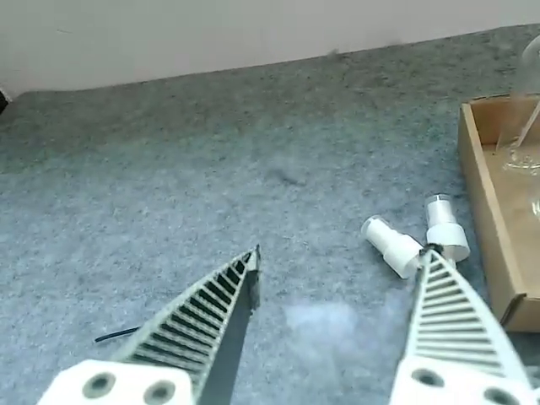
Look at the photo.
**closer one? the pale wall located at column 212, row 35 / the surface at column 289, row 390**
The surface at column 289, row 390.

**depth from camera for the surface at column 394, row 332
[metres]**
0.219 metres.

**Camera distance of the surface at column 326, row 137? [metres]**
0.339 metres.

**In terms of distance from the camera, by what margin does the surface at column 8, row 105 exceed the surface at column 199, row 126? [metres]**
0.125 metres.

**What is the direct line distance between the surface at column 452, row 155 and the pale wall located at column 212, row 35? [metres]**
0.285 metres.

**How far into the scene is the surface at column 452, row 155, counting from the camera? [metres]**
0.292 metres.

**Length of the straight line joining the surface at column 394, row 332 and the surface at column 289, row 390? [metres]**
0.067 metres.

